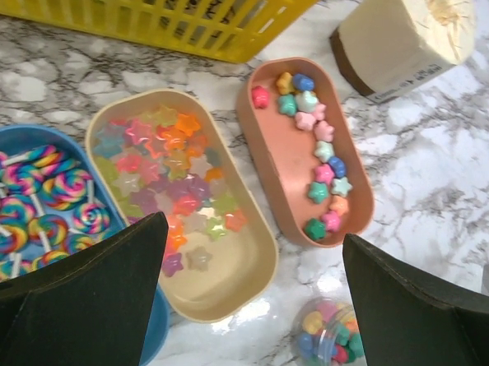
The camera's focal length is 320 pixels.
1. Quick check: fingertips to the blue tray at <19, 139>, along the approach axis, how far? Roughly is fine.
0.10 meters
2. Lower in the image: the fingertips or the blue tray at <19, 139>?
the fingertips
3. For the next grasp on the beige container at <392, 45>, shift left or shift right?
right
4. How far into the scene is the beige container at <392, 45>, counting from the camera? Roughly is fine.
0.33 meters
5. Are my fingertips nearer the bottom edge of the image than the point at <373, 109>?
yes
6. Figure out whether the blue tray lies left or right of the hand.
left
